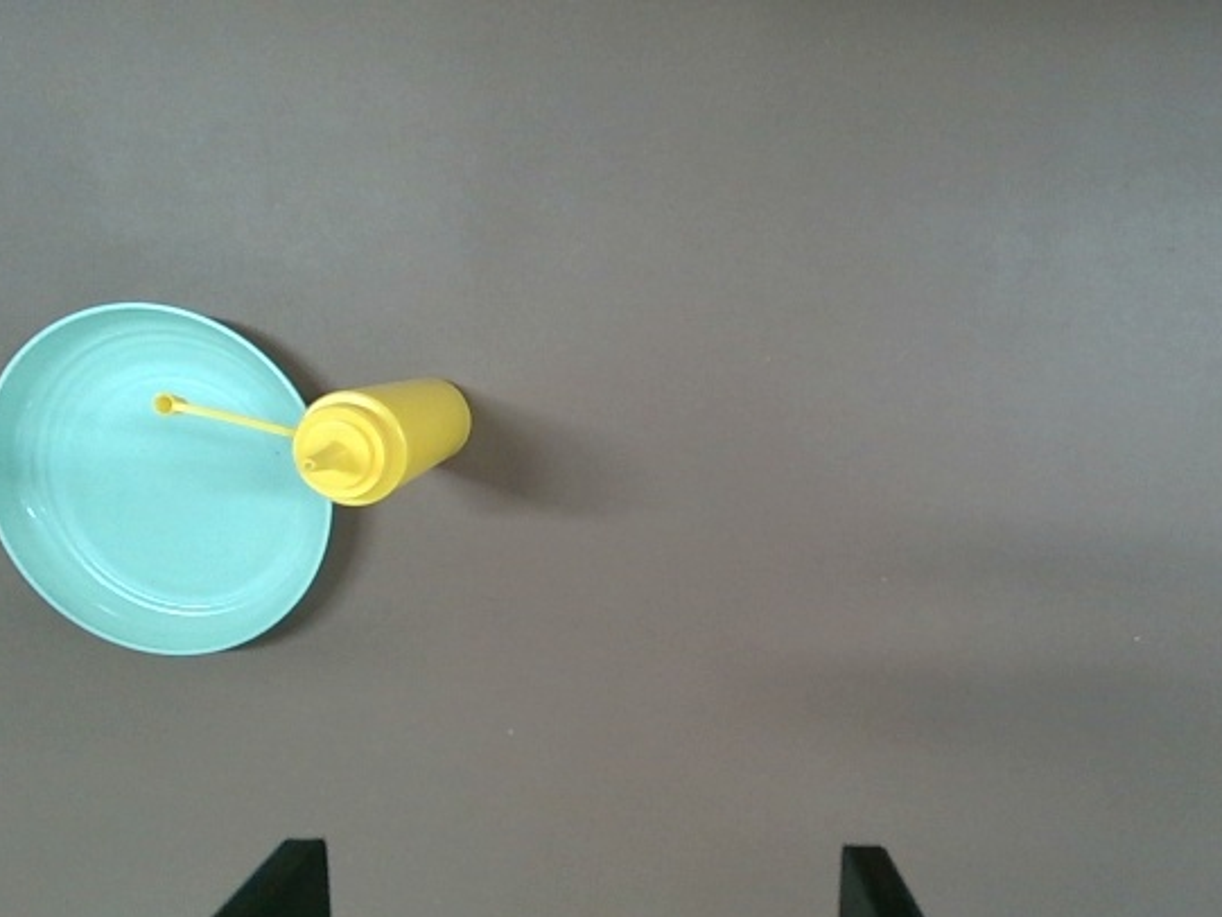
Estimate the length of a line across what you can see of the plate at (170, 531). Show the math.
Physical size: about 19.9 cm
Edges: (105, 305), (198, 654)
Size in pixels = sqrt((198 - 105)^2 + (654 - 305)^2) = 361 px
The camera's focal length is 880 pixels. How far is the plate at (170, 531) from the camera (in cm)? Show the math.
Distance from the camera = focal length * physical size / size in pixels = 880 * 19.9 / 361 = 48.5 cm
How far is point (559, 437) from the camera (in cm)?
49.5
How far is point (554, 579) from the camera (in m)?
0.51
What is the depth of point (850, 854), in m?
0.14
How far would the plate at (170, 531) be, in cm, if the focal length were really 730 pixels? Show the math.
Distance from the camera = focal length * physical size / size in pixels = 730 * 19.9 / 361 = 40.2 cm
